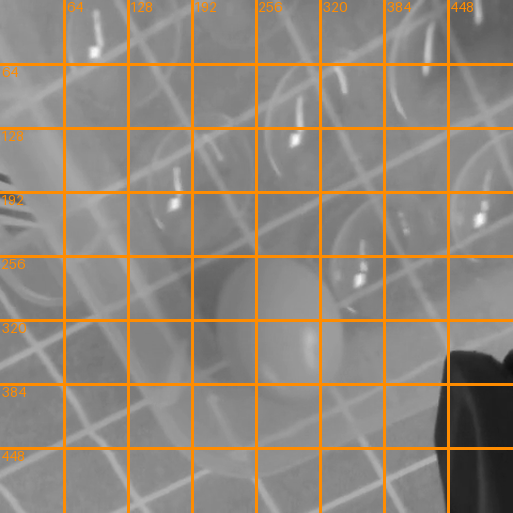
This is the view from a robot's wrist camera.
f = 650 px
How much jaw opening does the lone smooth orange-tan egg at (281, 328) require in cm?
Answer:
4.1 centimeters
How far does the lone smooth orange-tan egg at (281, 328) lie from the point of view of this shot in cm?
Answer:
20.6 centimeters
